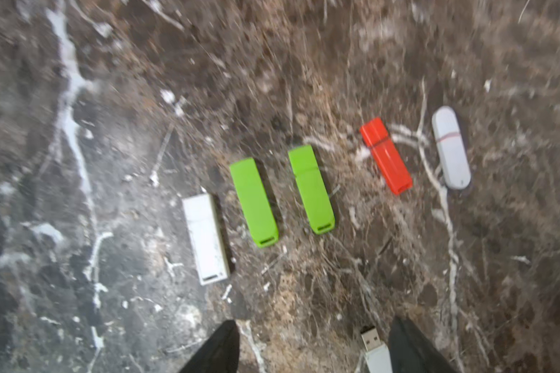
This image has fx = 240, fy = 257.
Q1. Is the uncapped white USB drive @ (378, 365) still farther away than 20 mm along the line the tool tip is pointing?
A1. yes

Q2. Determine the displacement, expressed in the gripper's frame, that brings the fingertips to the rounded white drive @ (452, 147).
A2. right 104 mm; up 33 mm; forward 121 mm

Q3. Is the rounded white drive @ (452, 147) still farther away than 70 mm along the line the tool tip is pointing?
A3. yes

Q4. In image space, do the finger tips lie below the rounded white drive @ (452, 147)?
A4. yes

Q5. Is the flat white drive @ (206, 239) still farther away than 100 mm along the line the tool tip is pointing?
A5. no

